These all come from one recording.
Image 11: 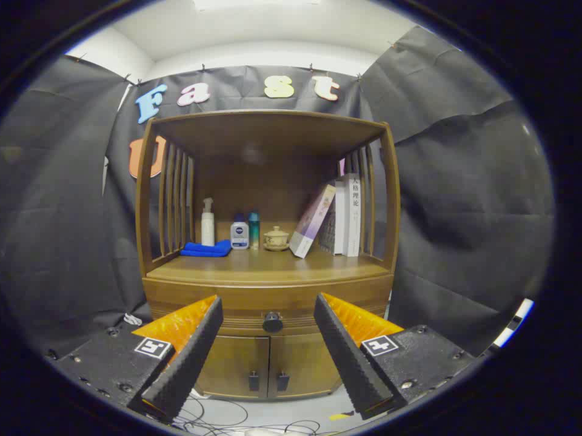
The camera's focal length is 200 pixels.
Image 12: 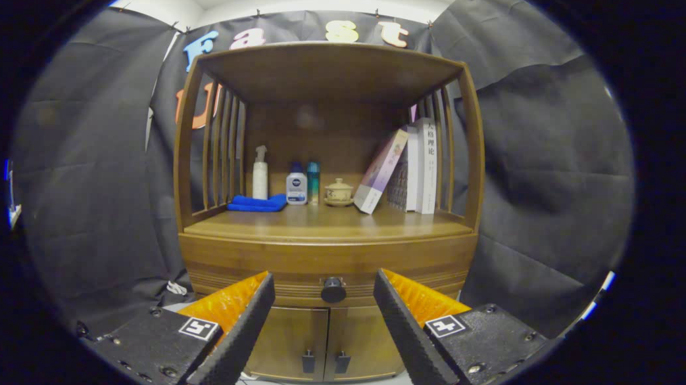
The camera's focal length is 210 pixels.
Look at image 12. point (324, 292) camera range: 27.3 cm
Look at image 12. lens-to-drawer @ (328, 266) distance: 31.4 cm
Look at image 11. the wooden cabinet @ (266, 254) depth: 57.2 cm
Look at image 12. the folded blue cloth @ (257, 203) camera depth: 49.5 cm
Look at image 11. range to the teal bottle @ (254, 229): 65.7 cm
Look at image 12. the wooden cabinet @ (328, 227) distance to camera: 38.1 cm
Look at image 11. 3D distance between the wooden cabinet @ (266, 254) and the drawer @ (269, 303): 24.1 cm
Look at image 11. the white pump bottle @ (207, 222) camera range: 61.0 cm
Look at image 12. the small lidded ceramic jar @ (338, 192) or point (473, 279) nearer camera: The small lidded ceramic jar @ (338, 192)
